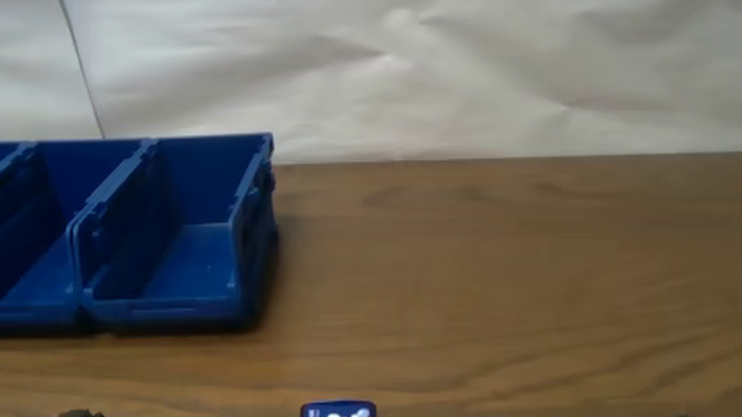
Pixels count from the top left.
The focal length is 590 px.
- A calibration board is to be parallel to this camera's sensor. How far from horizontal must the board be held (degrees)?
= 62
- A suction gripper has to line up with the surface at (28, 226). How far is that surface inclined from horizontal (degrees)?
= 88
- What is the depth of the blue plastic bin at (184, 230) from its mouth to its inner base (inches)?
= 3.1
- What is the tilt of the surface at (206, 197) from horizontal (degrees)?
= 90
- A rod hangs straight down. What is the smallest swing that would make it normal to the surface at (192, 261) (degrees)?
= 1
